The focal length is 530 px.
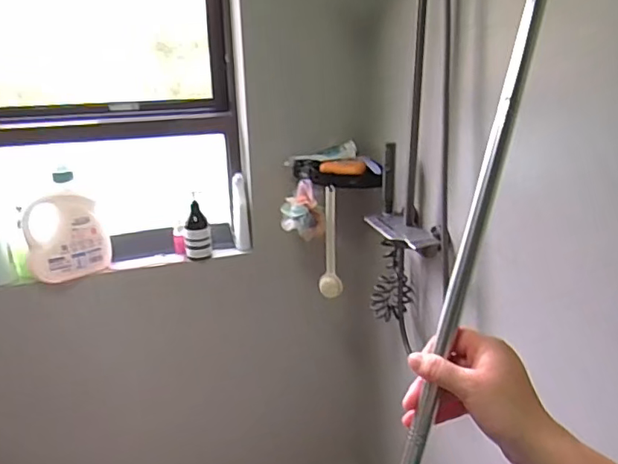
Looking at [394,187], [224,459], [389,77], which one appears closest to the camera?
[394,187]

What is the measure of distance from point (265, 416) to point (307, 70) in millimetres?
1212

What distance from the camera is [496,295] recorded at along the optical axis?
1.103 meters

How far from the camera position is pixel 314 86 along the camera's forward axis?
5.198ft

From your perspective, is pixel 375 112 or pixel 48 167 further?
pixel 375 112

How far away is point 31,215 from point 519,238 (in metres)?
1.184

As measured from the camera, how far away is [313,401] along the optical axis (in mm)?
1913

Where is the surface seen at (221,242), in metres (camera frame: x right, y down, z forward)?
(-0.272, 0.033, 1.672)

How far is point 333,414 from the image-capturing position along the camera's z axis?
1.876m

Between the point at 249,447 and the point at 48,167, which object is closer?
the point at 48,167

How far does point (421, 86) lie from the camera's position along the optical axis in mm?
1174

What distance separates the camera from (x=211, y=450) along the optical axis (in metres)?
1.907

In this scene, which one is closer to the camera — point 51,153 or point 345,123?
point 51,153

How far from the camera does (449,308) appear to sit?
47.7 centimetres

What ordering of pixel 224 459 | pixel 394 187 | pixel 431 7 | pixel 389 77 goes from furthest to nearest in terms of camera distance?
pixel 224 459 > pixel 389 77 > pixel 394 187 > pixel 431 7

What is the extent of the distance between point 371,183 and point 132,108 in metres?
0.726

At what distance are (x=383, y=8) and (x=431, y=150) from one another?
461 millimetres

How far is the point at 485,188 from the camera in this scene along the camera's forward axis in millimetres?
498

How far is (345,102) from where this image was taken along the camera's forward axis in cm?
157.7

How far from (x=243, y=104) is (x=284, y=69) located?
0.595 ft

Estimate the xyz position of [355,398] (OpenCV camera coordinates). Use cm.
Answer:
(16.3, 58.4, 184.4)

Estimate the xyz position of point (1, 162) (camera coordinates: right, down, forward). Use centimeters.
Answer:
(-77.6, -17.5, 138.4)

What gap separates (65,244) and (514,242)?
113.1 cm
